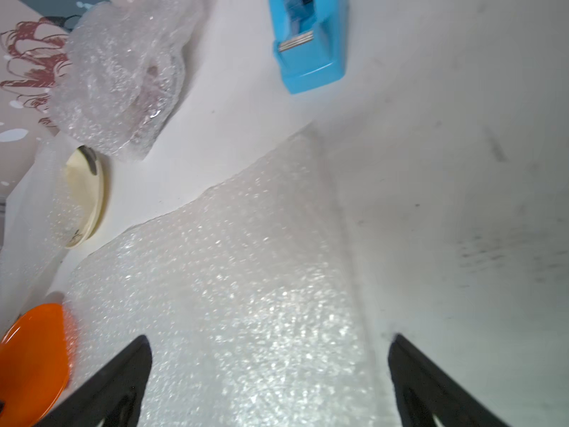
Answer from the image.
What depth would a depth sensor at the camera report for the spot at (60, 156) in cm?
43.9

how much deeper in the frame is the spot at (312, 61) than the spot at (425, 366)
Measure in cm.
9.8

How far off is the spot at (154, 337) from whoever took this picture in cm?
25.5

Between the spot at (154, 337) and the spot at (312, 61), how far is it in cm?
29.5

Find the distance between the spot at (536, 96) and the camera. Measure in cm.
14.1

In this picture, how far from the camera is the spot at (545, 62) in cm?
14.1

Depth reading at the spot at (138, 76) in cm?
24.5

